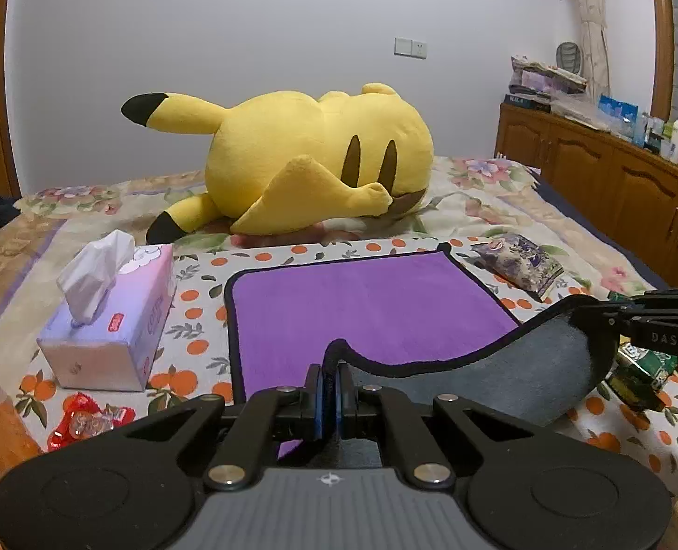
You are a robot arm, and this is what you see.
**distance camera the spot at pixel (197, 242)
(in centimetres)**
50.4

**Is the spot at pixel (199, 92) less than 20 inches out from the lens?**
no

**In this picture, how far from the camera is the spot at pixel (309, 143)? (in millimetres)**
491

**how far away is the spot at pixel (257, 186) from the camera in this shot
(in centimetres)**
47.9

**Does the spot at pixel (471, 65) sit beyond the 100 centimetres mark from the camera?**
yes

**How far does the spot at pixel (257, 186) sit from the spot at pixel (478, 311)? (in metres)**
0.339

